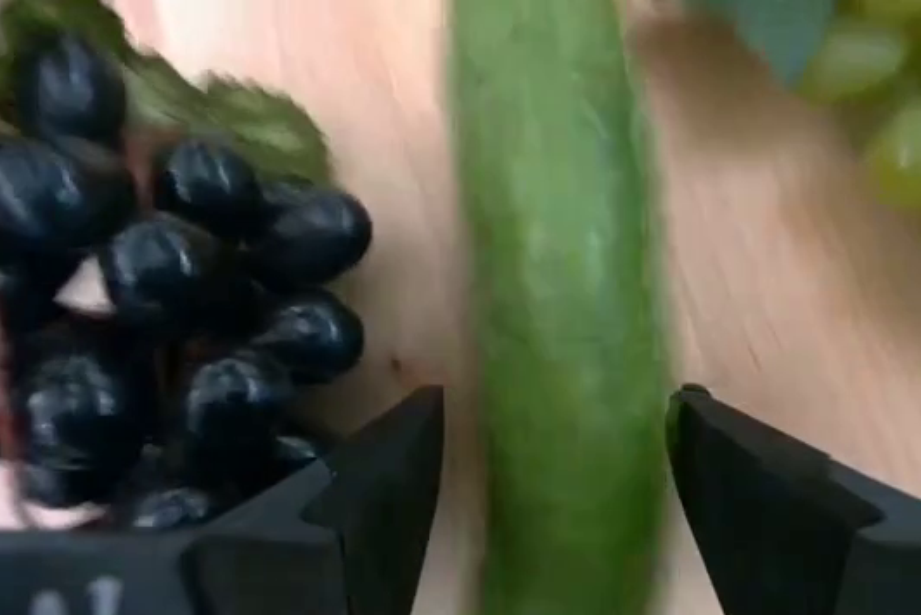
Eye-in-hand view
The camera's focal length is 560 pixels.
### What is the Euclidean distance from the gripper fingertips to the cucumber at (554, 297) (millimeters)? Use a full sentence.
From the fingertips, the distance to the cucumber at (554, 297) comes to 24 mm.

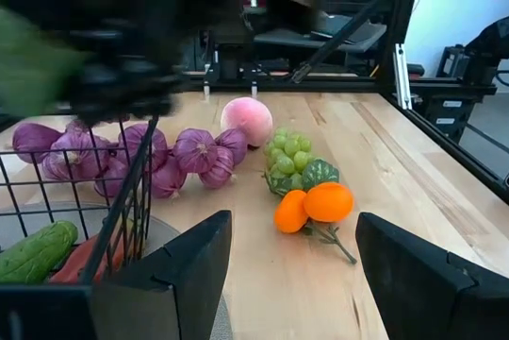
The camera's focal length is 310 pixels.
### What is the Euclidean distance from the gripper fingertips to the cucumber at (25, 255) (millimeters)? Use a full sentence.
From the fingertips, the distance to the cucumber at (25, 255) comes to 211 mm.

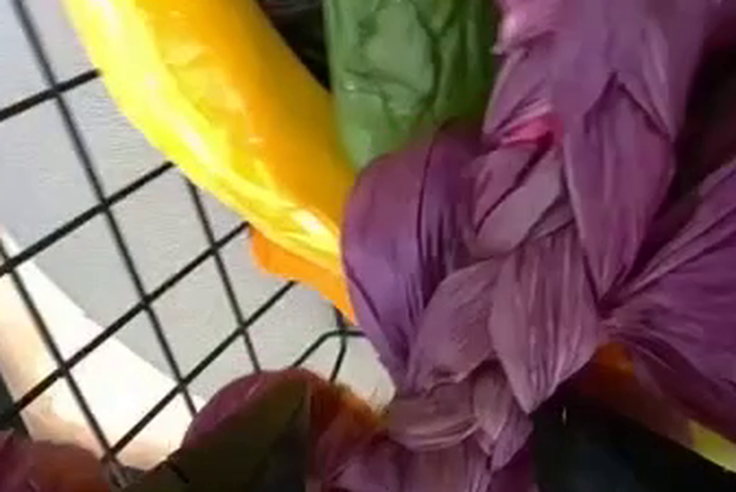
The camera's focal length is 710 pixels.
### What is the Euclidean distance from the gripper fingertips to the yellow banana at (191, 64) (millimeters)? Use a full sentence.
From the fingertips, the distance to the yellow banana at (191, 64) comes to 96 mm.

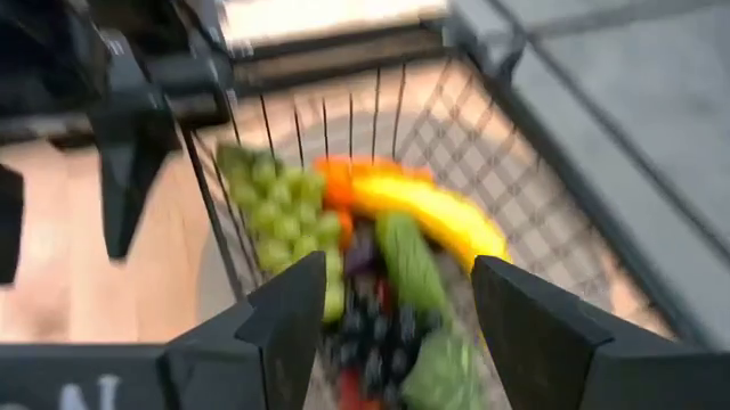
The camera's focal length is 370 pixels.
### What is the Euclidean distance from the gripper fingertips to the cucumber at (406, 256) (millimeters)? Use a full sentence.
From the fingertips, the distance to the cucumber at (406, 256) comes to 166 mm.

